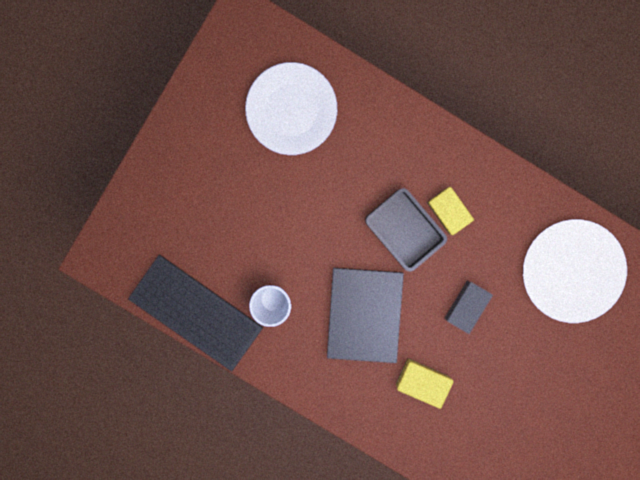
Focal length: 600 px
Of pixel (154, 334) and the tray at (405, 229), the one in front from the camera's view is the tray at (405, 229).
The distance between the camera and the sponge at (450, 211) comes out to 139 centimetres.
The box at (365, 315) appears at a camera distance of 141 centimetres.
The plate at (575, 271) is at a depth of 142 centimetres.
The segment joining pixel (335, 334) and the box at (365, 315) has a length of 8 centimetres.
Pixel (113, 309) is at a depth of 209 centimetres.
